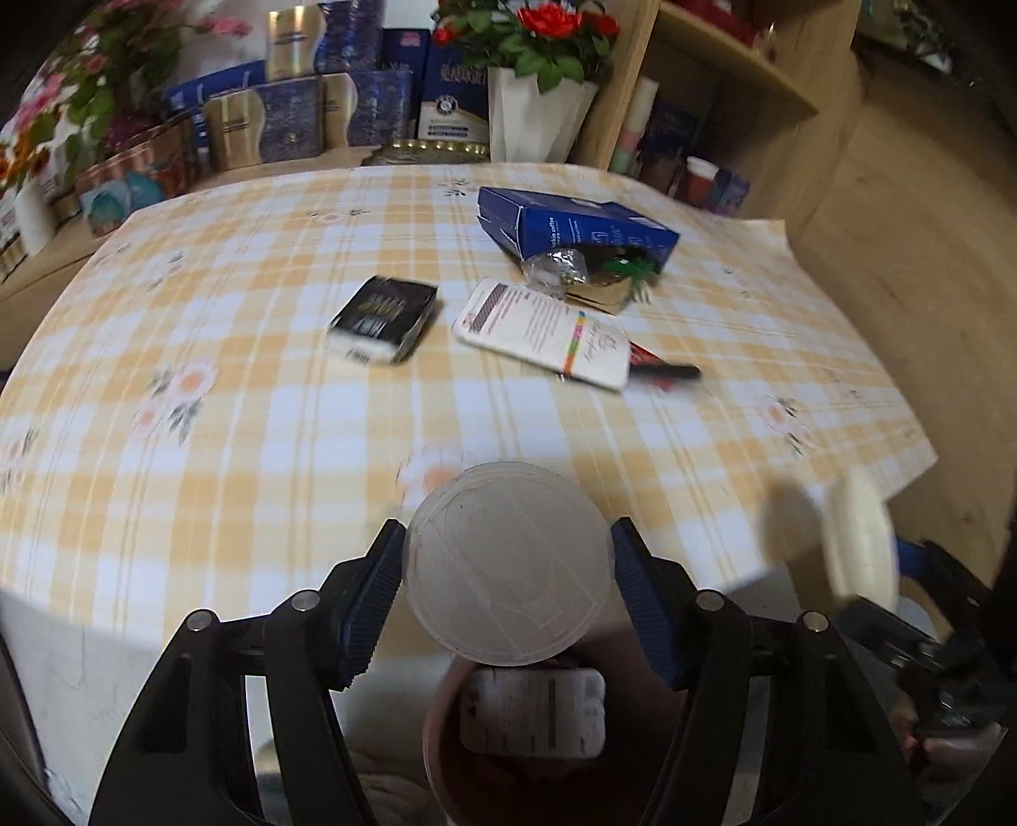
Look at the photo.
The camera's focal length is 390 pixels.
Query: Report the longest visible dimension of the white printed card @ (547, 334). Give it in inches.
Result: 4.3 in
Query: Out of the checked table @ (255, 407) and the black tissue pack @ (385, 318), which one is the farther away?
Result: the black tissue pack
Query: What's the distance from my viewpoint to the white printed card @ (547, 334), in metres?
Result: 0.236 m
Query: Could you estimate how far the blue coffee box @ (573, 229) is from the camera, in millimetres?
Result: 250 mm
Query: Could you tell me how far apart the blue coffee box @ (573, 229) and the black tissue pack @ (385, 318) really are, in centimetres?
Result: 14.4 cm
